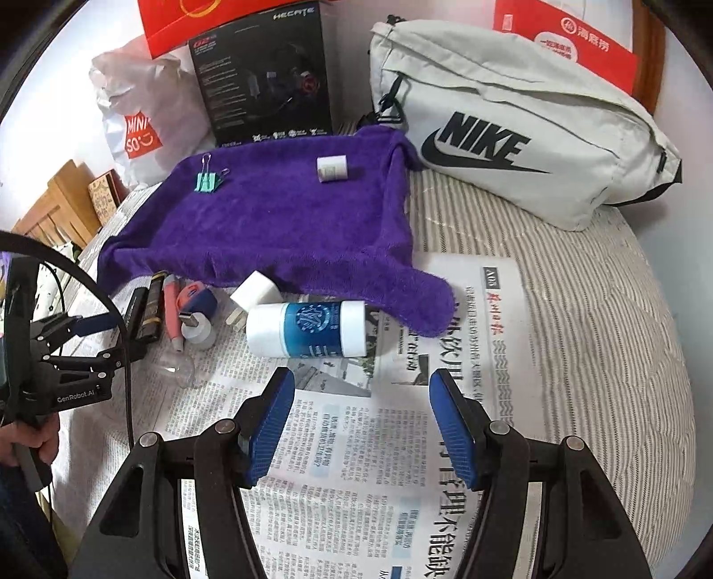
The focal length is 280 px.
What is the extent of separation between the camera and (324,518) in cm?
11.8

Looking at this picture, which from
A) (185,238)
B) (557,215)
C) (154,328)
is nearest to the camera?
(154,328)

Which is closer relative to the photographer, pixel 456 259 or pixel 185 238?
pixel 456 259

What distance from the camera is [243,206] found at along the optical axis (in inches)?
10.98

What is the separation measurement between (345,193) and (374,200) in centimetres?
3.5

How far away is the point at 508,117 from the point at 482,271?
160mm

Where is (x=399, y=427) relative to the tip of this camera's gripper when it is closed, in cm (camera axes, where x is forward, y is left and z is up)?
(2.3, -2.2, -3.9)

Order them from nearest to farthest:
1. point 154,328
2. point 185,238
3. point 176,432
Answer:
1. point 176,432
2. point 154,328
3. point 185,238

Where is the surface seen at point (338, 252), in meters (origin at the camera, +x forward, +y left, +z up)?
(0.183, 0.016, 0.033)

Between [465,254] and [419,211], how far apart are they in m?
0.07

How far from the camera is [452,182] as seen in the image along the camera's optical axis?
29.2cm

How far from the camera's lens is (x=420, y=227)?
24.8 cm

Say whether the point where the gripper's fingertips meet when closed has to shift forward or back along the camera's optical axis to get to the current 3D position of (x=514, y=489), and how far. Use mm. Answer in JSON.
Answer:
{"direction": "back", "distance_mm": 81}

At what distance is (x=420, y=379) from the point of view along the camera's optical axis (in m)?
0.17

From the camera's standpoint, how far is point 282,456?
142 mm

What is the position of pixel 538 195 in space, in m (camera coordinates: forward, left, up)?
(0.230, -0.185, 0.111)

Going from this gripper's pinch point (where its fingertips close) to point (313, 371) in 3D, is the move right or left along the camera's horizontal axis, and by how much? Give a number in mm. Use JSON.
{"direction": "left", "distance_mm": 33}

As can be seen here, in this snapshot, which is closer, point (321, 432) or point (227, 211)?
point (321, 432)

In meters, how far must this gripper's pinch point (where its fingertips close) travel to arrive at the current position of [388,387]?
0.04

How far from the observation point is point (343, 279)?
190mm

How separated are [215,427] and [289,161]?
0.34 meters

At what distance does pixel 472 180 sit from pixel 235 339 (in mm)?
288

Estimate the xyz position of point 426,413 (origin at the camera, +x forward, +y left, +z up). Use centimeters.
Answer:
(15.6, -3.9, -6.9)

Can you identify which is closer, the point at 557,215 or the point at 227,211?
the point at 557,215

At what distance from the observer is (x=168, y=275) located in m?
0.23

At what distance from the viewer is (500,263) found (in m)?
0.21

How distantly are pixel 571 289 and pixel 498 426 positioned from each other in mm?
203
